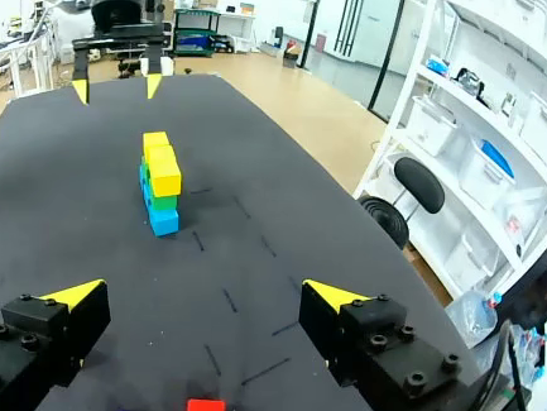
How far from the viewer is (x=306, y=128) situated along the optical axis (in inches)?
97.74

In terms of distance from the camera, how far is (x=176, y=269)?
289mm

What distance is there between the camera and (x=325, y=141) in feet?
7.861

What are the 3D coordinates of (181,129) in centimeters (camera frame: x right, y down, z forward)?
(-18.3, -15.4, 50.1)

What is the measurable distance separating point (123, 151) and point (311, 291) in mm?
435

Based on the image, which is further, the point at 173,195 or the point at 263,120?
the point at 263,120

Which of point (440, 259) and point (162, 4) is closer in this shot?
point (440, 259)

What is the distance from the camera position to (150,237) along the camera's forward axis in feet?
1.016

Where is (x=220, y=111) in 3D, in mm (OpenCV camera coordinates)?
(-121, -223, 599)

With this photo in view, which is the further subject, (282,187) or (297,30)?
(297,30)

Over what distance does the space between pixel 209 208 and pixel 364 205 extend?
3.162ft

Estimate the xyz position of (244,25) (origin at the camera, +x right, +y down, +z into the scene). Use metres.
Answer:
(-0.362, -3.216, 4.016)

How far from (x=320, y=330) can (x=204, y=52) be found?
4.321 metres

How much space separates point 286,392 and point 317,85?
402.2 cm

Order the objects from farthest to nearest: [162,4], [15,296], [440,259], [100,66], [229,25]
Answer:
[229,25]
[100,66]
[162,4]
[440,259]
[15,296]

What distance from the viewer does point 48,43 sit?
5.446ft

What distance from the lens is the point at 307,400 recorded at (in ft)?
0.726

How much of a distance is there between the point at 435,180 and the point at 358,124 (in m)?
2.076

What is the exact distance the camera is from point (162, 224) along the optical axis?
304 mm

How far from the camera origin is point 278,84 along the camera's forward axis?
3277mm

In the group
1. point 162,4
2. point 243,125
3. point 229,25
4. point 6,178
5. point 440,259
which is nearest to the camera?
point 6,178

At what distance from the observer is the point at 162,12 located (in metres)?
1.835

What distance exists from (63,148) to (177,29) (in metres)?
3.863
